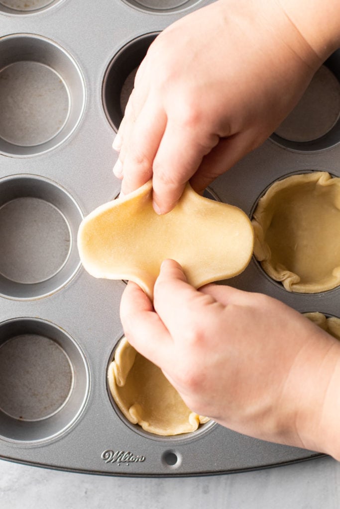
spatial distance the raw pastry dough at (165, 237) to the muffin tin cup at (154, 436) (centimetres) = 12
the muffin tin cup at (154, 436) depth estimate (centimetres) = 42
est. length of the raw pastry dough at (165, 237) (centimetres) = 10
